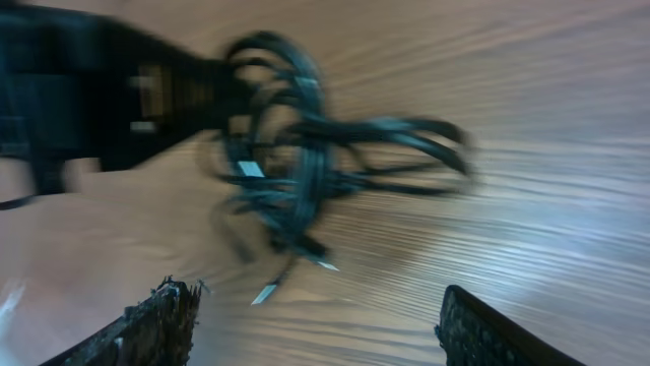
closer to camera: the point at (64, 85) or the point at (491, 313)? Answer in a sentence.
Between the point at (64, 85) and the point at (491, 313), the lens is nearest to the point at (491, 313).
Distance between the point at (76, 81) and the point at (64, 85) please
Answer in a sentence.
The point at (76, 81) and the point at (64, 85) are 0.4 cm apart.
So how far is the point at (68, 67) from the point at (326, 313)? Answer in a sentence.
Going straight from the point at (68, 67) to the point at (326, 313) covers 28.0 cm.
From this vantage point, how far off is the point at (76, 81)? Answer in a sentence.
From the lens, the point at (76, 81) is about 11.7 cm away.
How far is the point at (491, 313) away from the point at (551, 60)? Answer in a sentence.
The distance of the point at (491, 313) from the point at (551, 60) is about 28.7 cm.
At what distance from the camera does the point at (326, 313) appear? Answer in a sentence.
In camera coordinates, the point at (326, 313) has a depth of 31.8 cm.
how far away is the point at (68, 67) from the camera in this shot
Tell me briefly.
The depth of the point at (68, 67) is 11.4 cm.
Is the point at (345, 115) nearer to the point the photo was taken from than the point at (551, 60)? Return a boolean.
false
